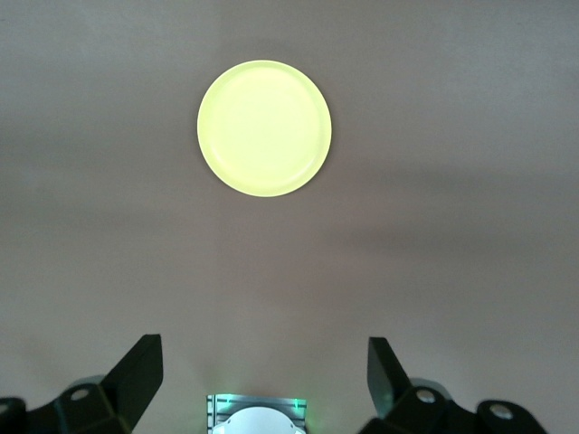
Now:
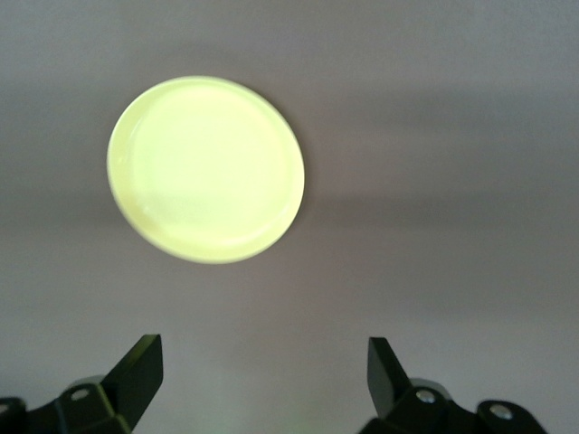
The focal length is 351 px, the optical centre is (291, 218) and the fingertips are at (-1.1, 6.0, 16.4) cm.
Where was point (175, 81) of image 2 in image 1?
[254, 62]
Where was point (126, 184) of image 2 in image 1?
[205, 132]
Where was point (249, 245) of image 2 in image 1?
[280, 186]
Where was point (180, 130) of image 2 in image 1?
[250, 97]
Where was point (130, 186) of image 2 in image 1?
[207, 134]
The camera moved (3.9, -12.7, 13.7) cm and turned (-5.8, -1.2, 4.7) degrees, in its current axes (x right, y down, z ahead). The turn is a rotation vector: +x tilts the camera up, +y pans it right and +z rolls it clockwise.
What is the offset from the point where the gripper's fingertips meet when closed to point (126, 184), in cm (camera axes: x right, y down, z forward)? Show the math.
Same point in image 1: (205, 132)
Lens distortion: small
With the camera's turn undone = (205, 132) rotated by (5.8, 1.2, -4.7) degrees = (202, 101)
Shift in y = 101 - 184 = -83 px
Pixels from centre = 101 - 218 = -117 px
Depth = (focal length × move down - pixels from centre × move ahead) / shift = (351 × (-12.7) - (-117) × 13.7) / (-83) = (-4457.7 - (-1602.9)) / (-83) = -2854.8 / (-83) = 34.4 cm
Right of the camera ≈ -16.4 cm
Down from the camera ≈ -3.3 cm
Offset = (right, down, depth) - fingertips = (-16.4, -3.3, 34.4) - (-1.1, 6.0, 16.4) = (-15.3, -9.3, 18.0) cm
If I closed now, would that point be between the fingertips? no
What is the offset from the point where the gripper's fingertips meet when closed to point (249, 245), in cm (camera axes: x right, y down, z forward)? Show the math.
Same point in image 1: (280, 186)
Lens distortion: small
With the camera's turn undone = (280, 186) rotated by (5.8, 1.2, -4.7) degrees = (283, 151)
Shift in y = 151 - 245 = -94 px
Pixels from centre = 151 - 218 = -67 px
Depth = (focal length × move down - pixels from centre × move ahead) / shift = (351 × (-12.7) - (-67) × 13.7) / (-94) = (-4457.7 - (-917.9)) / (-94) = -3539.8 / (-94) = 37.7 cm
Right of the camera = (x - centre x) × depth / focal length = (249 - 291) × 37.7 / 351 = -4.5 cm
Down from the camera = (y - centre y) × depth / focal length = (245 - 218) × 37.7 / 351 = 2.9 cm
Offset = (right, down, depth) - fingertips = (-4.5, 2.9, 37.7) - (-1.1, 6.0, 16.4) = (-3.4, -3.1, 21.3) cm
If I closed now, would that point be between the fingertips? no
